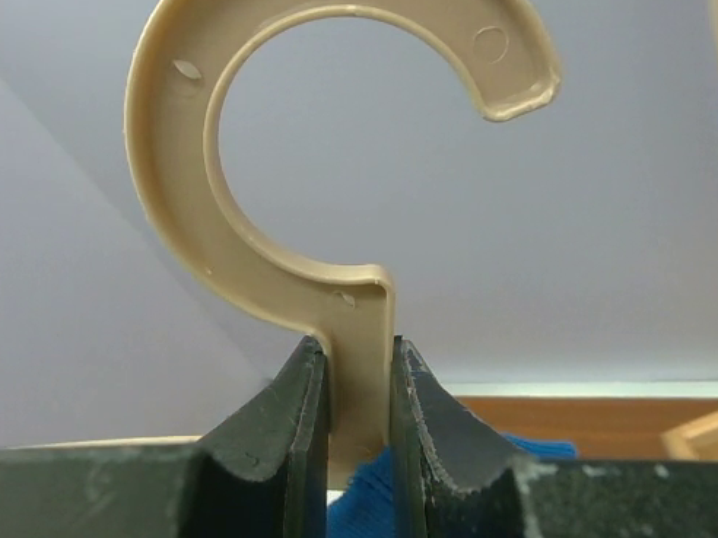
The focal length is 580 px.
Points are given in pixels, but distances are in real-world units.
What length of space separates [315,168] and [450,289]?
22.1 cm

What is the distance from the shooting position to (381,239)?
0.699 metres

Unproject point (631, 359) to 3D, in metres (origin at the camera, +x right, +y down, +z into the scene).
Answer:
(0.324, 0.108, 0.673)

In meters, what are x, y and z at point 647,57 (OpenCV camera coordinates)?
(0.227, -0.167, 0.449)

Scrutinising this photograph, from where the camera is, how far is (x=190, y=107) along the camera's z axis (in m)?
0.104

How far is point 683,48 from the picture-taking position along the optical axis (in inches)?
17.10

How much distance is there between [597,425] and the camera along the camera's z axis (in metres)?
0.655

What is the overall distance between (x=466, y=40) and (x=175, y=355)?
0.897 metres

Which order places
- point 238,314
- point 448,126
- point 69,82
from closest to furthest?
1. point 448,126
2. point 69,82
3. point 238,314

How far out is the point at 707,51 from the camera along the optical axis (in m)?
0.430

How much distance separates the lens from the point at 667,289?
0.588 m

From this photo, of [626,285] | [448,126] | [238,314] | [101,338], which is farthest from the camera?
[238,314]

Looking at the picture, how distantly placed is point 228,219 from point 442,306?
0.642 meters

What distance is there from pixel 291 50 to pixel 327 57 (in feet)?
0.130

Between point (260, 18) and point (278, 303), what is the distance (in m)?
0.055

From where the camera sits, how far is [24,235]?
2.476 ft

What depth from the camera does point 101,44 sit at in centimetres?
66.0

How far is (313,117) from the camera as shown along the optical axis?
2.018 feet

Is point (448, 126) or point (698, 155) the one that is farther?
point (448, 126)

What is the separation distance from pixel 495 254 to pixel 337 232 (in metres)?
0.197

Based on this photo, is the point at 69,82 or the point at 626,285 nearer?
the point at 626,285

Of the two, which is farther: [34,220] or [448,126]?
[34,220]

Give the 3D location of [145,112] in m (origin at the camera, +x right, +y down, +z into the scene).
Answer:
(-0.038, -0.028, 0.103)
